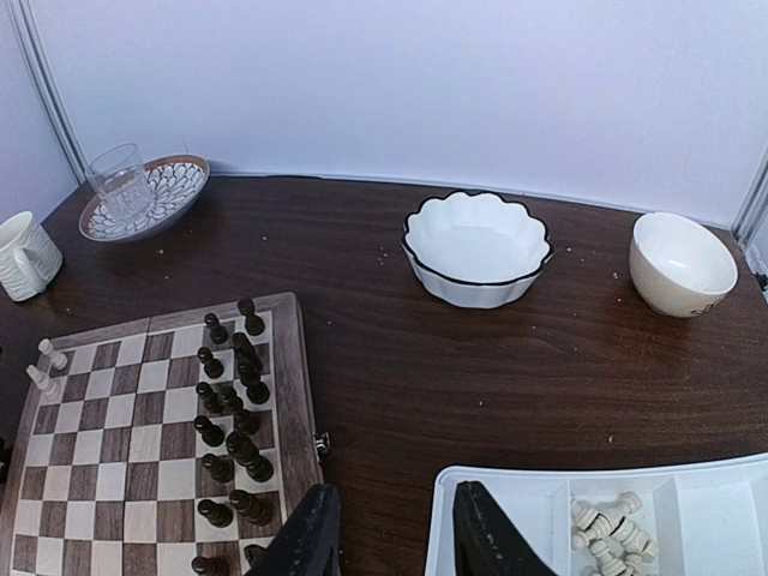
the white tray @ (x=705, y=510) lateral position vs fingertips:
Right by 232 mm
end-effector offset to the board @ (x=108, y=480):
Left by 208 mm; down by 135 mm; forward by 86 mm
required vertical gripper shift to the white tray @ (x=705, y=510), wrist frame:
Down by 149 mm
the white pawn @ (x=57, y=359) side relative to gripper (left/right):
Left
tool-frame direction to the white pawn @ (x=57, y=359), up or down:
Down
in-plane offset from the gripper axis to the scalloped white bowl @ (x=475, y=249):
Right by 85 mm; down by 43 mm
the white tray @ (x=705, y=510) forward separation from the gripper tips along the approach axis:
60 mm
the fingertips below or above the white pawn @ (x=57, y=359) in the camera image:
Below
